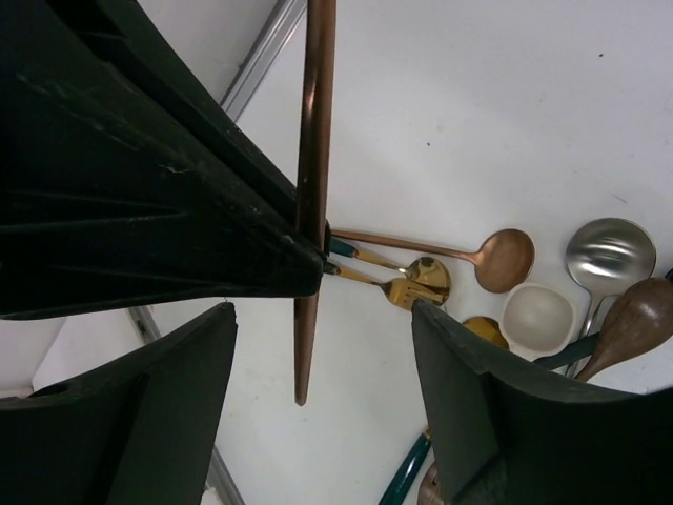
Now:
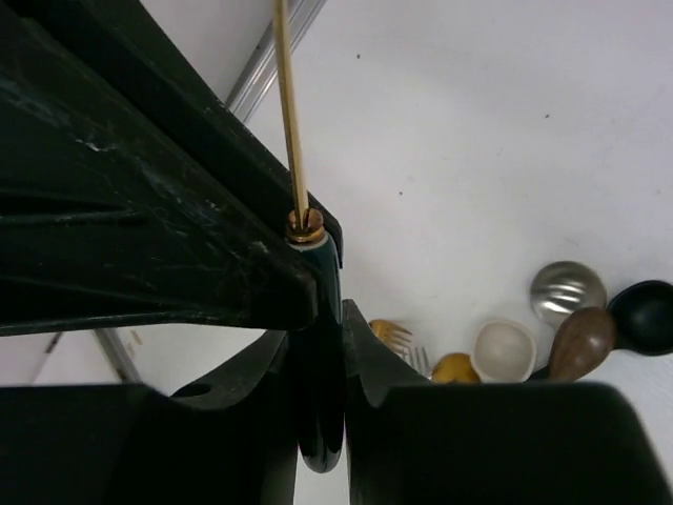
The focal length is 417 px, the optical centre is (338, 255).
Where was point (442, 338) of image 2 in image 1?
[466, 300]
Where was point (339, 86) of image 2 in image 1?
[366, 29]
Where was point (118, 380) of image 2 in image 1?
[139, 333]
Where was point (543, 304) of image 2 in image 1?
[580, 265]
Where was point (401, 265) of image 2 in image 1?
[425, 222]
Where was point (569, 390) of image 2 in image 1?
on the gripper
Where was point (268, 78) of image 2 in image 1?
[292, 24]
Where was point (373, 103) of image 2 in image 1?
[402, 47]
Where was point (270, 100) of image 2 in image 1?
[293, 47]
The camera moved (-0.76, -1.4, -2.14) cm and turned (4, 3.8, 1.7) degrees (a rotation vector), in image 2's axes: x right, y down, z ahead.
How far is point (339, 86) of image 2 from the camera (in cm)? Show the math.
Same point in image 1: (366, 29)
Lens distortion: small
Corrected for the turn = (366, 29) rotated by (-4, -3.8, -1.7) degrees = (332, 65)
Parallax in y = 65 − 86 = -21 px
Pixels from centre = 65 − 255 = -190 px
Depth = (focal length × move down − pixels from centre × move ahead) / parallax = (417 × (-1.4) − (-190) × (-2.14)) / (-21) = (-583.8 − 406.6) / (-21) = -990.4 / (-21) = 47.2 cm
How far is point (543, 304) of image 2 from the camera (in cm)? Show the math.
Same point in image 1: (580, 265)
Lens distortion: small
Corrected for the turn = (580, 265) rotated by (-4, -3.8, -1.7) degrees = (546, 287)
Parallax in y = 287 − 304 = -17 px
Pixels from centre = 287 − 255 = 32 px
Depth = (focal length × move down − pixels from centre × move ahead) / parallax = (417 × (-1.4) − 32 × (-2.14)) / (-17) = (-583.8 − (-68.48)) / (-17) = -515.32 / (-17) = 30.3 cm
